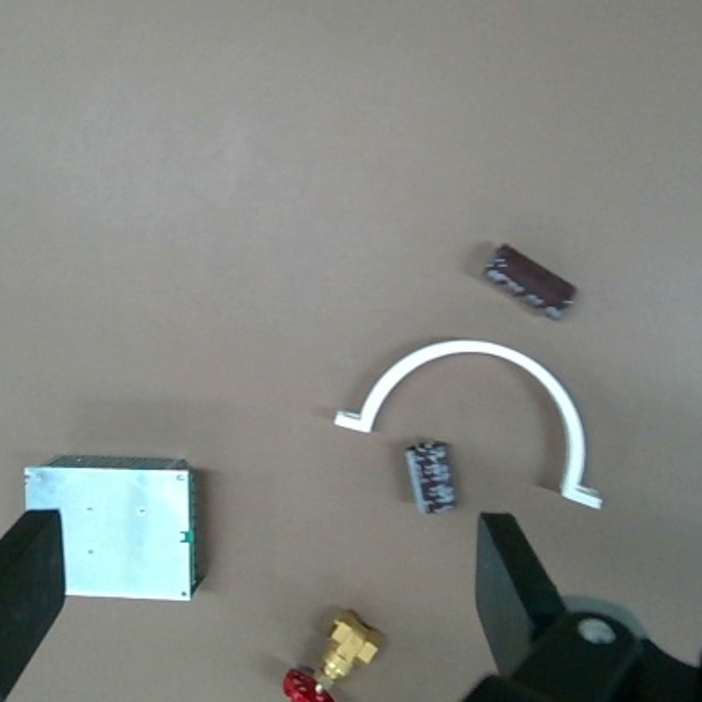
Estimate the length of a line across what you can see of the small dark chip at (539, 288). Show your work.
Physical span ~ 6.3 cm
Endpoints: (493, 259), (568, 306)
Span in the image = sqrt((568 - 493)**2 + (306 - 259)**2) = 89 px
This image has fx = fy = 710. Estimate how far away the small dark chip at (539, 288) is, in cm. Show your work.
Depth = focal length * physical span / span in the image = 710 * 6.3 / 89 = 50.3 cm
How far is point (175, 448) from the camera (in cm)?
56.2
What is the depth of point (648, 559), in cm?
52.1
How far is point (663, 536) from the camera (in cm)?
52.0
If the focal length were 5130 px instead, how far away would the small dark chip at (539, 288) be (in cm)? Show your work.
Depth = focal length * physical span / span in the image = 5130 * 6.3 / 89 = 363.1 cm
